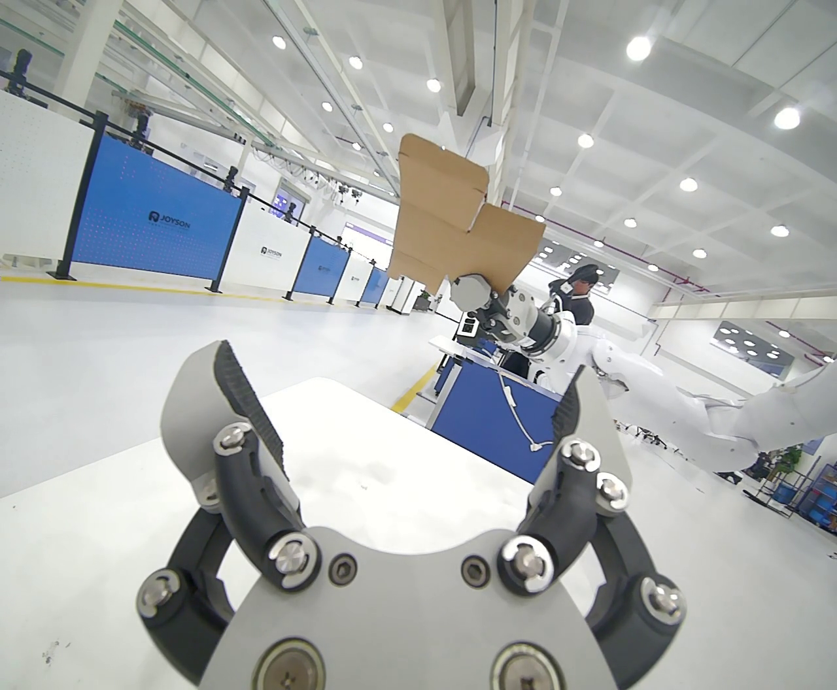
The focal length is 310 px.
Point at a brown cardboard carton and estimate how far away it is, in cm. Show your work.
Pixel: (448, 233)
Endpoints: (400, 205), (532, 256)
Size in pixels = √((532 − 400)² + (256 − 205)²) = 142 px
Physical size ≈ 14.9 cm
Distance = focal length × physical size / size in pixels = 310 × 14.9 / 142 = 32.5 cm
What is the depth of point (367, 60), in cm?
457.7
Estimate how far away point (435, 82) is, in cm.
459.4
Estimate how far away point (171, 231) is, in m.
2.553
